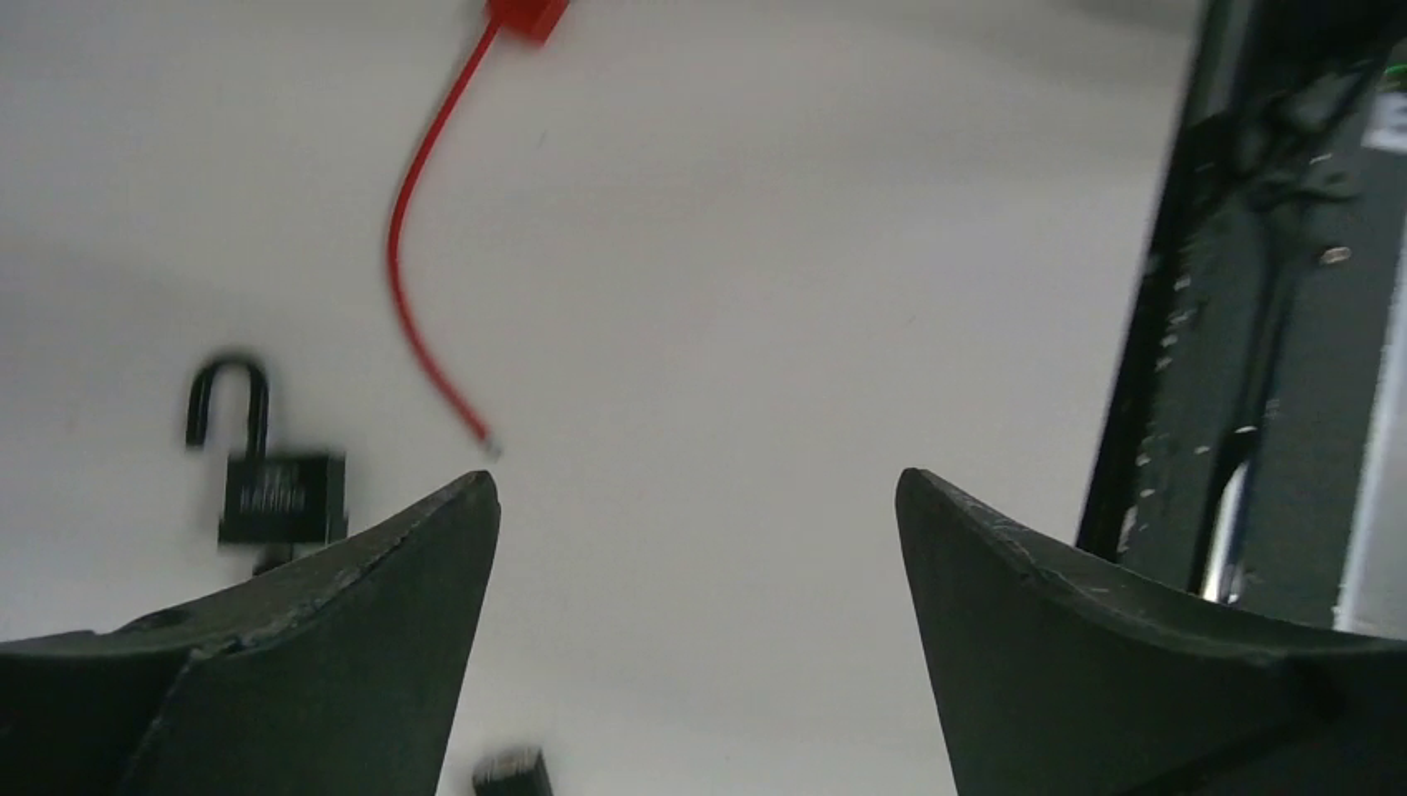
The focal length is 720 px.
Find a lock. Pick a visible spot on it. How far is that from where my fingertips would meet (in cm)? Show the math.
Where the fingertips would meet: at (696, 484), depth ≈ 14.9 cm
Lock: at (286, 485), depth ≈ 34.6 cm
Ahead = object depth - fingertip depth = 34.6 - 14.9 = 19.7 cm
Right of the fingertips ≈ -20.4 cm
Down from the fingertips ≈ 2.4 cm
Total distance = √(ahead² + right² + down²) = √(19.7² + (-20.4)² + 2.4²) = 28.5 cm
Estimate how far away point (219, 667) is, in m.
0.064
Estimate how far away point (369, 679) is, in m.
0.093
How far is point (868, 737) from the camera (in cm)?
37.0
